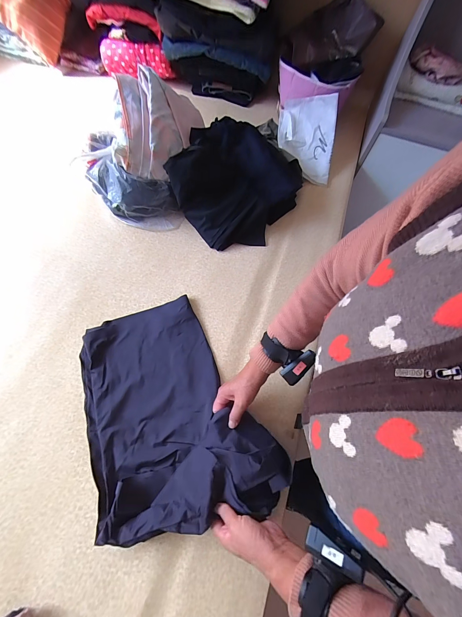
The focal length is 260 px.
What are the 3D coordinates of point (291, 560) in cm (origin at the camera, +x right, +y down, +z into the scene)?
(8.0, 33.2, 34.6)

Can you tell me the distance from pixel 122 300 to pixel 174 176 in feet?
1.117

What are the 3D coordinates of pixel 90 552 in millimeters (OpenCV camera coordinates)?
(-251, 435, 469)

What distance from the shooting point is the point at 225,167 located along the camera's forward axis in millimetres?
683

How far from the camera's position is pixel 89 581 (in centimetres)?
45.1

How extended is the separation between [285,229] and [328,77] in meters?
0.569

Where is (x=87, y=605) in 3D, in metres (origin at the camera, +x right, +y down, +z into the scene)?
(-0.239, 0.493, 0.437)

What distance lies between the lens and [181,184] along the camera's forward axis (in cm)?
66.7

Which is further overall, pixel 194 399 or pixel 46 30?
pixel 46 30

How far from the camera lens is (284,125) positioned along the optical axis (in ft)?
3.045

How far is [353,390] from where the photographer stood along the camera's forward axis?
213 millimetres

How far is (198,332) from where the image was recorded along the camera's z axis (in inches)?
24.95

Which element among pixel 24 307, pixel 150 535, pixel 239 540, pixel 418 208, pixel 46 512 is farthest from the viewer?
pixel 24 307

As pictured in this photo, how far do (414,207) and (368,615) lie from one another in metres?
0.415

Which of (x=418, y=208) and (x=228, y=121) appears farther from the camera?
(x=228, y=121)

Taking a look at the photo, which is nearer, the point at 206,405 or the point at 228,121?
the point at 206,405

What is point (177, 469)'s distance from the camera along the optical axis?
0.508m

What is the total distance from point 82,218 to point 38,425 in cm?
56.3

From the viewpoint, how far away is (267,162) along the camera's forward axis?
0.750m

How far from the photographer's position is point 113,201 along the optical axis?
2.354 ft

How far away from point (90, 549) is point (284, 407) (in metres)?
0.440

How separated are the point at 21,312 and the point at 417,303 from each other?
0.787m

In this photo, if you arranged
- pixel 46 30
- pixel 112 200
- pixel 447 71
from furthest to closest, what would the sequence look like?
pixel 46 30
pixel 447 71
pixel 112 200
